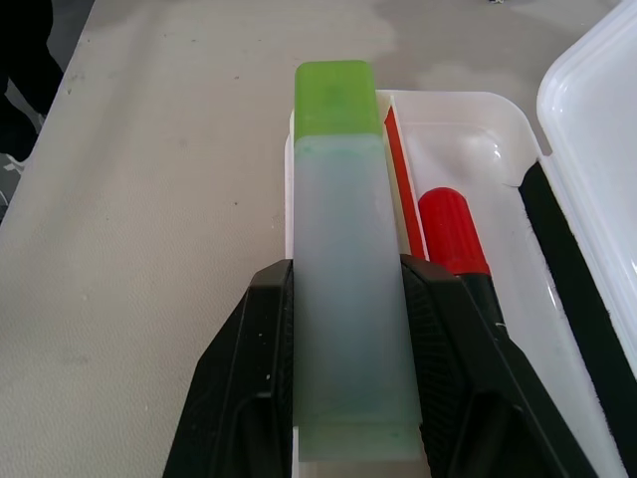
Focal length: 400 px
To tow the red cap at (452, 239) over to the green-capped highlighter at (356, 408), which way should the robot drag it, left or right?
left
In a right-to-left scan of the image, is the red cap at (452, 239) met before or after the midpoint?
before
With image rows numbered from the top starting at zero, is the row number of the red cap at (452, 239) larger than that of the green-capped highlighter at (356, 408)?
no
